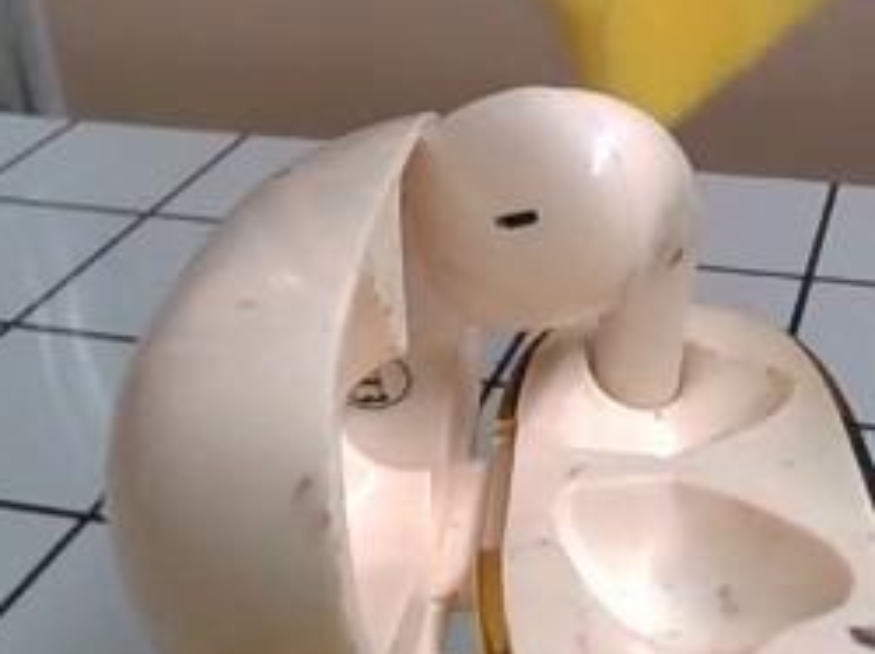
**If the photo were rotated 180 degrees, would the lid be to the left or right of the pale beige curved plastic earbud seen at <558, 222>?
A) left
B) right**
B) right

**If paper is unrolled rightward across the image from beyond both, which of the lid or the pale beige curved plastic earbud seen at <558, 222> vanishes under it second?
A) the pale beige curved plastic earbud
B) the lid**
A) the pale beige curved plastic earbud

